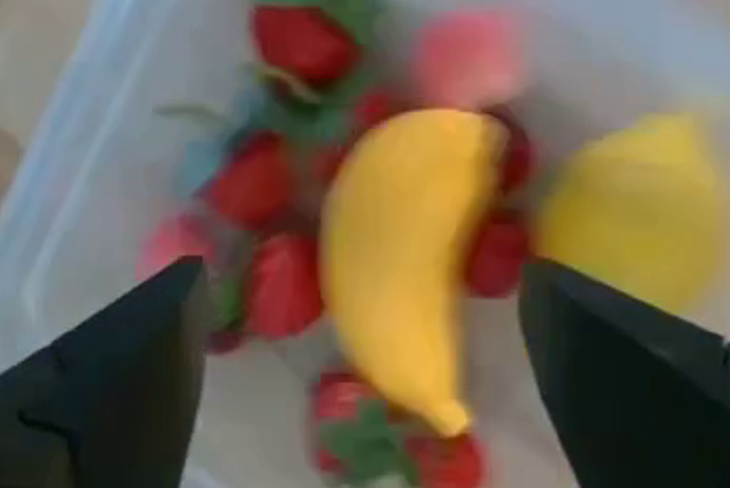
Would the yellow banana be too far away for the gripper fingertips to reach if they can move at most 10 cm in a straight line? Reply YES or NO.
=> NO
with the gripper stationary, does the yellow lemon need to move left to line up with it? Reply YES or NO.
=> YES
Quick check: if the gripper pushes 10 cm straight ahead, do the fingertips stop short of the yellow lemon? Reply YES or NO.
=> NO
